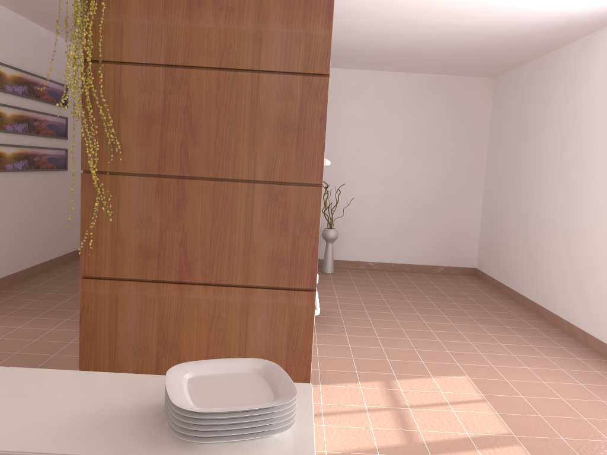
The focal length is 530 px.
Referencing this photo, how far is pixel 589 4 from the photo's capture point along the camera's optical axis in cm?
364

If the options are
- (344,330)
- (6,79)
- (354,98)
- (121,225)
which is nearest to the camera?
(121,225)

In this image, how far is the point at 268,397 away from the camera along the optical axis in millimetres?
931

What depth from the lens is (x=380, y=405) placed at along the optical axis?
2.86m

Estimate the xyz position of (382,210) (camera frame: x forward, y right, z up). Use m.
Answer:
(6.70, 1.00, 0.22)

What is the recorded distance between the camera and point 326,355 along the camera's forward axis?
3583 mm

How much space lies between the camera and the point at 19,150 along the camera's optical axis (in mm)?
4955

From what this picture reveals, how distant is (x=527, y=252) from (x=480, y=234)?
1.41m

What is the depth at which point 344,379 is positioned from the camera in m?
3.19

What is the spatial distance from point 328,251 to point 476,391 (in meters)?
3.39

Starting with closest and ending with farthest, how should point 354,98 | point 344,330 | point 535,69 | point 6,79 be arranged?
point 344,330 → point 6,79 → point 535,69 → point 354,98

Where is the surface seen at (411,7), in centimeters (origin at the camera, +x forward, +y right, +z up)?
(394, 81, 165)

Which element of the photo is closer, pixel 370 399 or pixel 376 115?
pixel 370 399

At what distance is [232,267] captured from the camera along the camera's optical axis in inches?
78.5

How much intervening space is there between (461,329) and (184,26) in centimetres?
341

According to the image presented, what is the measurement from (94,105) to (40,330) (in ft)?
7.95

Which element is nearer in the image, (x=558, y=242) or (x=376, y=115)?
(x=558, y=242)

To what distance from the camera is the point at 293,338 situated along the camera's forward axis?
6.64 ft

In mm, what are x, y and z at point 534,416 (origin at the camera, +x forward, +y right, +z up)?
(2844, 1252, -1021)

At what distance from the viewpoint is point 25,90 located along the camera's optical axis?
501 centimetres

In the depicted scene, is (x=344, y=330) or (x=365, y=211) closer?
(x=344, y=330)

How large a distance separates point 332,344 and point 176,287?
2034 millimetres

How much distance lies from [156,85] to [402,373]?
7.68ft
